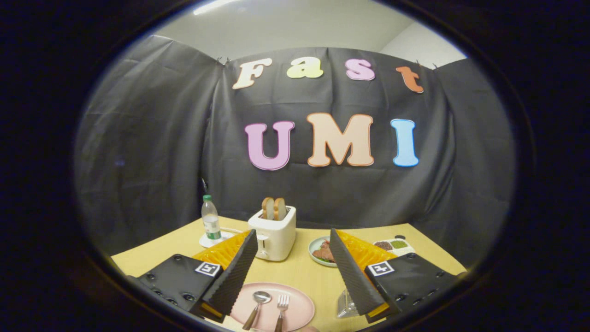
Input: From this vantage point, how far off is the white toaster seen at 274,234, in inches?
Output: ~16.0 inches
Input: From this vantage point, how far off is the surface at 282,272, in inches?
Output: ~14.5 inches
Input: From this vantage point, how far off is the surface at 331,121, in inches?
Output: ~29.2 inches
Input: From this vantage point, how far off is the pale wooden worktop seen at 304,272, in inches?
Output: ~14.6 inches
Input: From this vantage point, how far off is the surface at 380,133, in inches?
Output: ~27.5 inches
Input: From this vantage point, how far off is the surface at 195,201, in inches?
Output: ~33.4 inches
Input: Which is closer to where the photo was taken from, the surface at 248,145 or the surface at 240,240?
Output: The surface at 240,240
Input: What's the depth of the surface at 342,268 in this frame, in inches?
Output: ~3.7 inches
